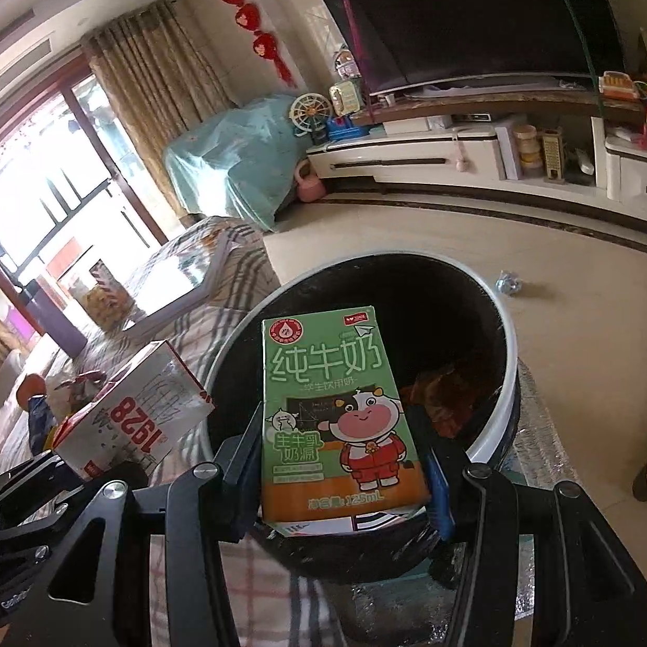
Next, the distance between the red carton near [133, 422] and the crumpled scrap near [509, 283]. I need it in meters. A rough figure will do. ~0.88 meters
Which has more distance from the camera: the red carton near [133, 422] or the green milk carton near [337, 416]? the red carton
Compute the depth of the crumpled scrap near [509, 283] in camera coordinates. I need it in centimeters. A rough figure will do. ~79 centimeters
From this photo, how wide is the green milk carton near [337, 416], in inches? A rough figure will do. ~2 inches
